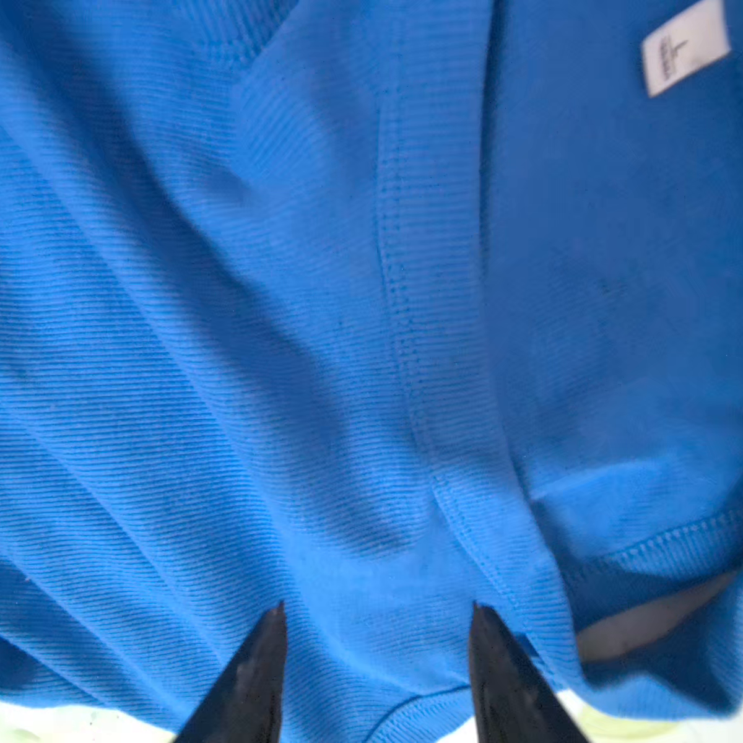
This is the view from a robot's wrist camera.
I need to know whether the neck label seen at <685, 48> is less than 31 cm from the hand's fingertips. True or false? true
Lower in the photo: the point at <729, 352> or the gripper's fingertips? the gripper's fingertips
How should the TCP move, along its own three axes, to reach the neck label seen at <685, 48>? 7.0 cm to the right; 11.0 cm up; 5.4 cm forward
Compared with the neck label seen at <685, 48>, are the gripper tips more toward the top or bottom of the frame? bottom
